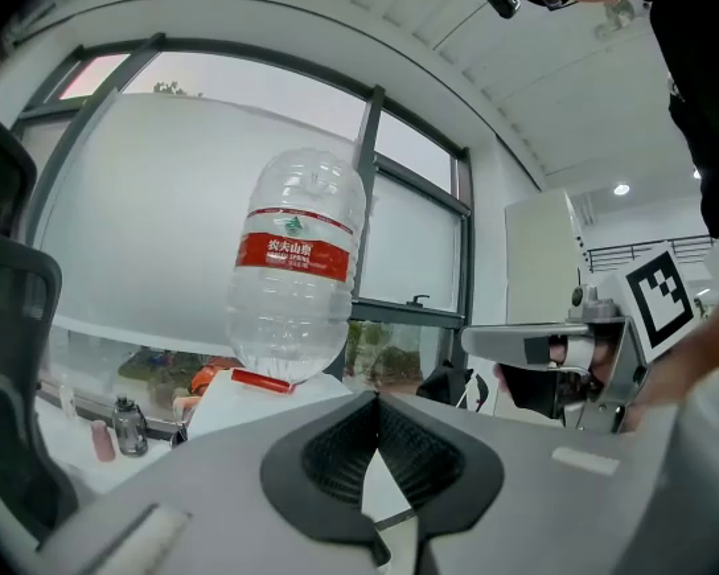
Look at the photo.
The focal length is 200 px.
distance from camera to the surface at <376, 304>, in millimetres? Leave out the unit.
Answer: 944
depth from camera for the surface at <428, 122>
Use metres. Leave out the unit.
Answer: 1.293
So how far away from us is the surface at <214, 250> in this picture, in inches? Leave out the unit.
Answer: 28.4
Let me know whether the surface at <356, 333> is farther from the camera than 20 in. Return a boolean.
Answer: true
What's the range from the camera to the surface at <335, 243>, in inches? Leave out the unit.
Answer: 12.8
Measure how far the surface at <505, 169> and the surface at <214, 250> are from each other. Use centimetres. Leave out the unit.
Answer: 198.4
